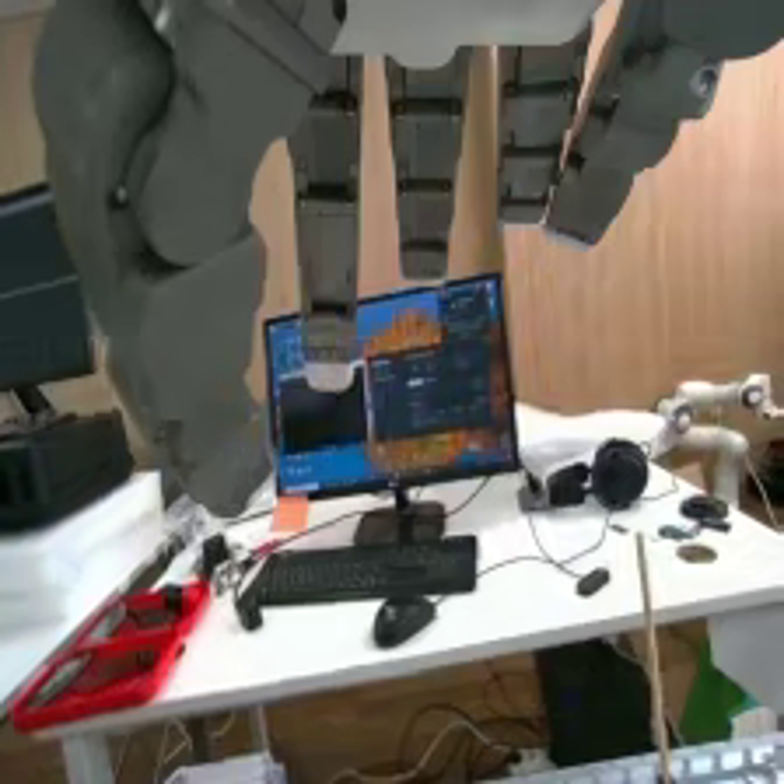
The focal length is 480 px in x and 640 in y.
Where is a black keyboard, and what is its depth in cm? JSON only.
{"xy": [446, 565], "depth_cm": 86.4}
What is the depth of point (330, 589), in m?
0.857
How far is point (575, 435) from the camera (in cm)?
107.7
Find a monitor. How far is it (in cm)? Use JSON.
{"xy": [428, 397], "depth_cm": 103.5}
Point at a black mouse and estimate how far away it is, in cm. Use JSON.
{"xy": [400, 617], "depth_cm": 71.8}
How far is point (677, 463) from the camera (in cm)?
252.3
